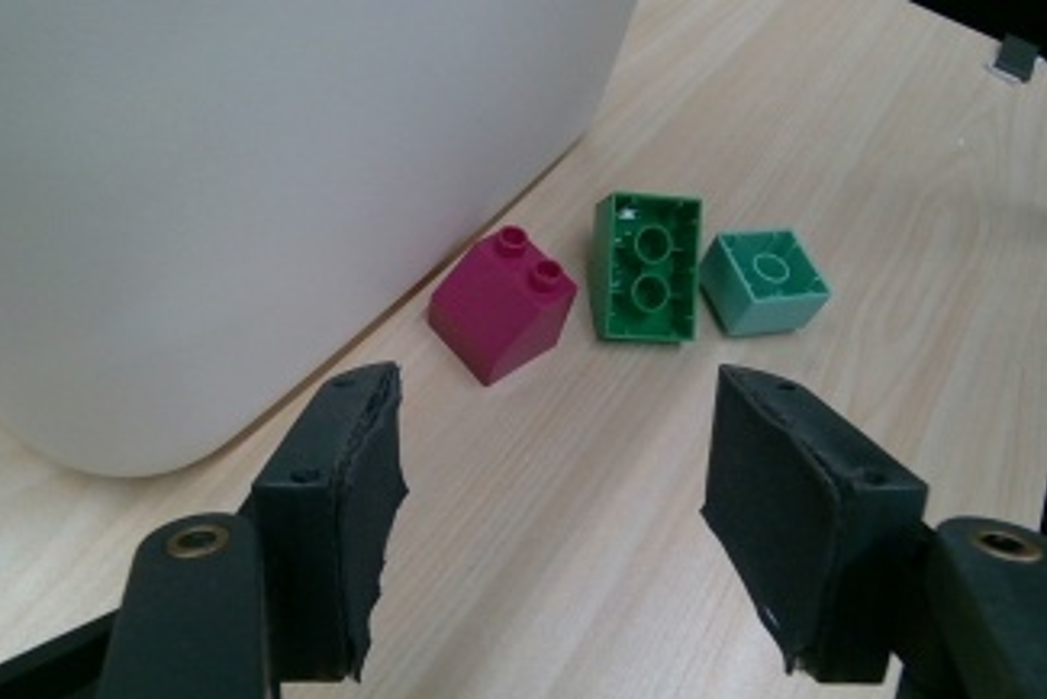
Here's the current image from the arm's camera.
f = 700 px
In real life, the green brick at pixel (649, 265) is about 5 cm long.
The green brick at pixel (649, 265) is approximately 3 cm in width.
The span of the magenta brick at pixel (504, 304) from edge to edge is 4 cm.
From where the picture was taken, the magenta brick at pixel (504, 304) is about 21 cm away.
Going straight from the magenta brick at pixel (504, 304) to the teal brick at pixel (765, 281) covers 9 cm.
